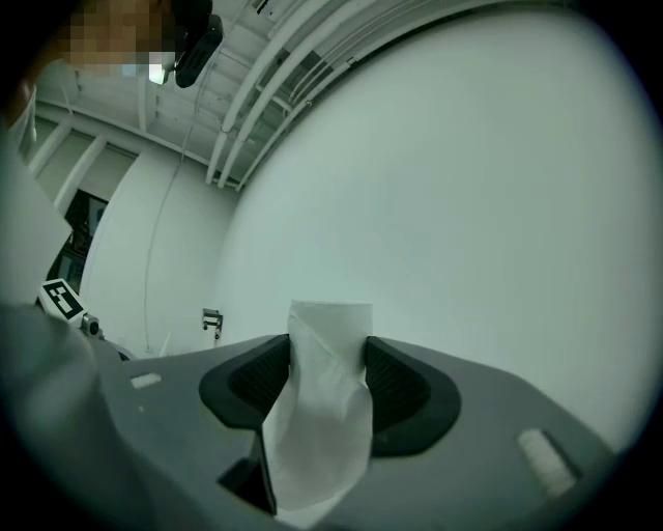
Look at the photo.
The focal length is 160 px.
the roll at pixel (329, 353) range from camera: 8.8 cm.
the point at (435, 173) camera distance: 17.1 cm.
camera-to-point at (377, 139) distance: 26.6 cm.
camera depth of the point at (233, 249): 97.6 cm.
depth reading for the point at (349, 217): 26.2 cm.
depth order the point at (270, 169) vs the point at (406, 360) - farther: The point at (270, 169).
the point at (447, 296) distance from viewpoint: 13.4 cm.
